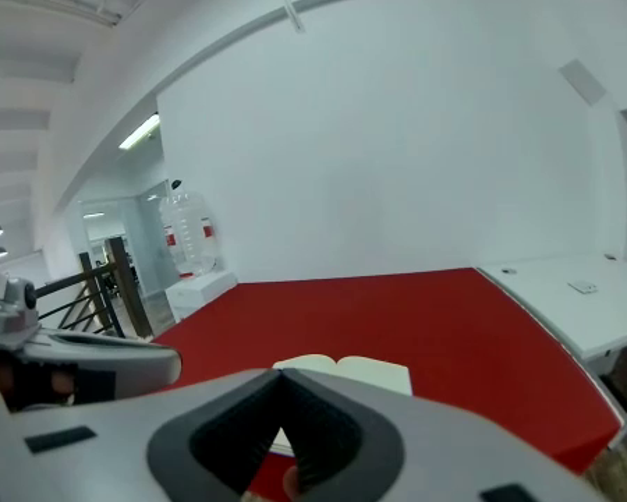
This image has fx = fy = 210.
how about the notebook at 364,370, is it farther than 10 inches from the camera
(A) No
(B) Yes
(B)
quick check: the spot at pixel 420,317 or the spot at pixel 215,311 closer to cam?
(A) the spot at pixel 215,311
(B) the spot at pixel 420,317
(B)
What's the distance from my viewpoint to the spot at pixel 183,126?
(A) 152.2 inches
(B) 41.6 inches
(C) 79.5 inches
(B)
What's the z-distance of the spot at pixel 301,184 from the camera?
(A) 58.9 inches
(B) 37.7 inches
(B)
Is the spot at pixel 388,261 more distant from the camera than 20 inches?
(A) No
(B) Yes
(B)
